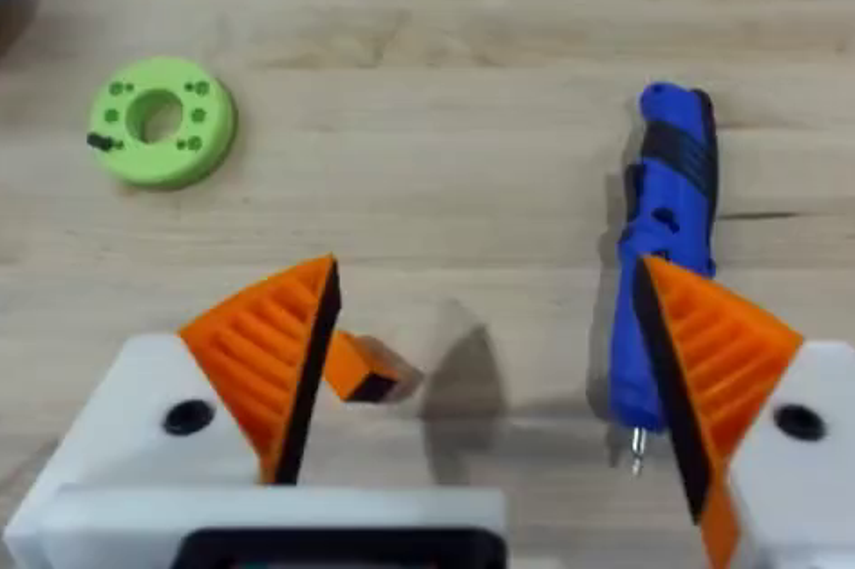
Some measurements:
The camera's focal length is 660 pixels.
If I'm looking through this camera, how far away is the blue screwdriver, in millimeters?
About 380 mm.

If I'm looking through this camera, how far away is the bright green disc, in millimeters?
About 413 mm.

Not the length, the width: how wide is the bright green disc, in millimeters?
About 90 mm.

